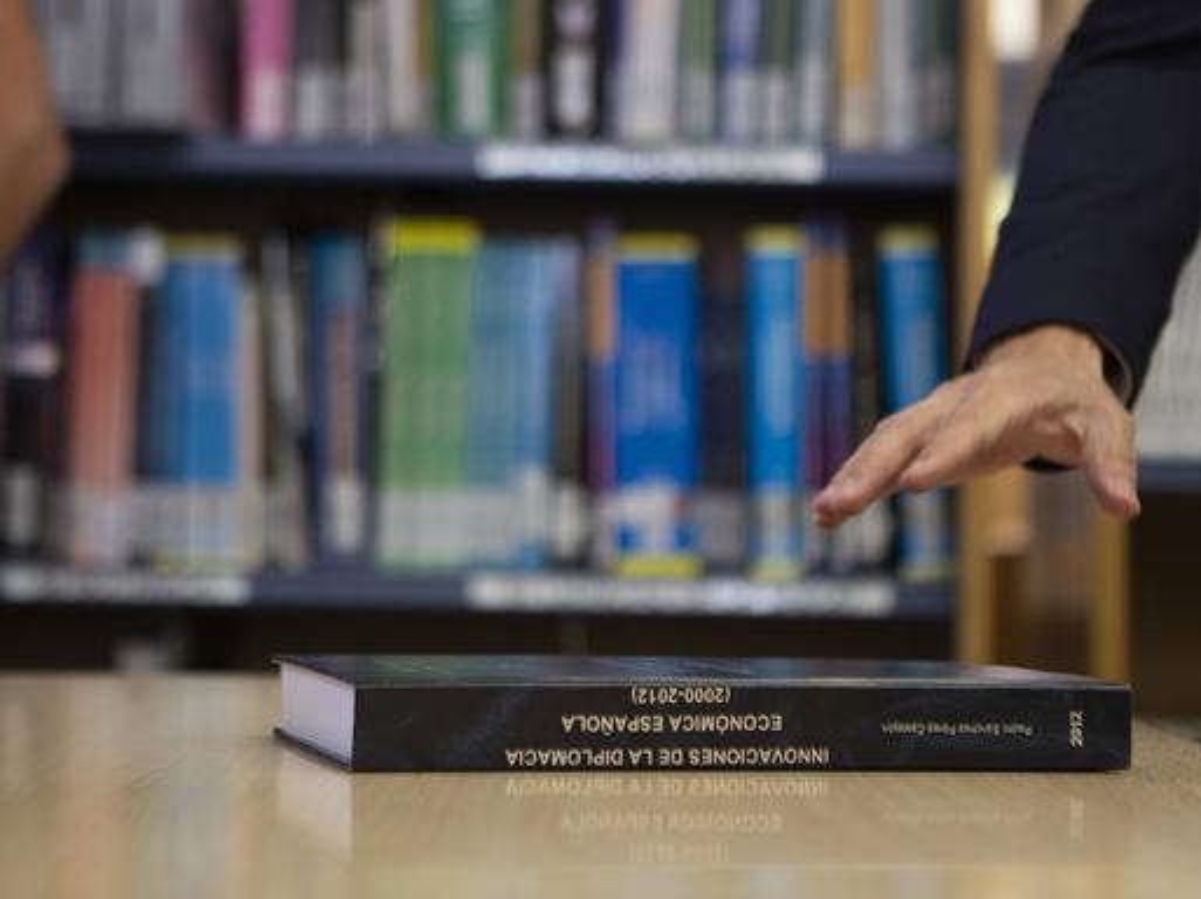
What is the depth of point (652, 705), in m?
0.718
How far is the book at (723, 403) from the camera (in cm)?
211.7
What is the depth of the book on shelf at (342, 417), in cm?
213.1
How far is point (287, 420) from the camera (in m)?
2.131
